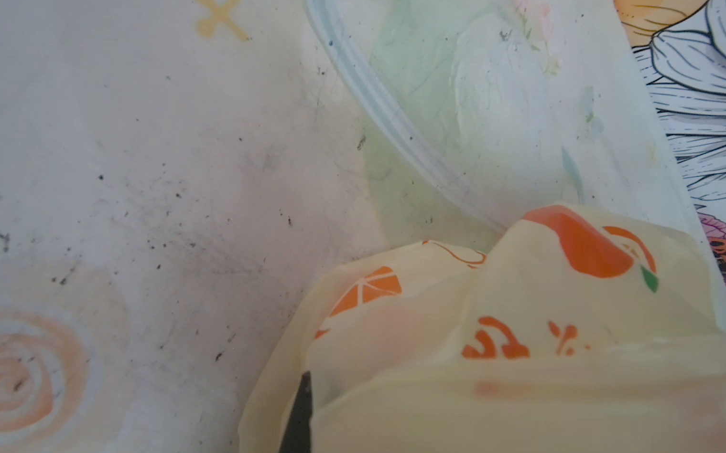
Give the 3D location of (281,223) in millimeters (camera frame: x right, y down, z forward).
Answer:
(-35, -1, 133)

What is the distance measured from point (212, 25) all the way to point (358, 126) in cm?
7.5

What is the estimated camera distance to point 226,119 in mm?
119

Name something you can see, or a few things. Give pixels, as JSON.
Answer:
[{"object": "film", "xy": [519, 427]}]

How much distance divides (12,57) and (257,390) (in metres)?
0.133

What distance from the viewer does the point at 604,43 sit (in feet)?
1.091

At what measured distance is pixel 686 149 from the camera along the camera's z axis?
443 mm

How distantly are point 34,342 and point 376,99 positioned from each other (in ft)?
0.526

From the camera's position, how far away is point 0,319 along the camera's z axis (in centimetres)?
8.1

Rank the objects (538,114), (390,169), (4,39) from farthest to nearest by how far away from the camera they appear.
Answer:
(538,114)
(390,169)
(4,39)

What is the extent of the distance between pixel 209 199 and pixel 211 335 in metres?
0.048

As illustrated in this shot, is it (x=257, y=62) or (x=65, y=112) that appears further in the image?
(x=257, y=62)

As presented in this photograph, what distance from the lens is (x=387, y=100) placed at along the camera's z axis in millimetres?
169

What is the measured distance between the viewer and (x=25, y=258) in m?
0.084

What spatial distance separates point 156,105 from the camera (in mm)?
104

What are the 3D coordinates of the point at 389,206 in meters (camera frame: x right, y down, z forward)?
(0.012, -0.010, 0.169)

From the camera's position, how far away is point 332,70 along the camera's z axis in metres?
0.148

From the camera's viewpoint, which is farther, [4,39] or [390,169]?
[390,169]
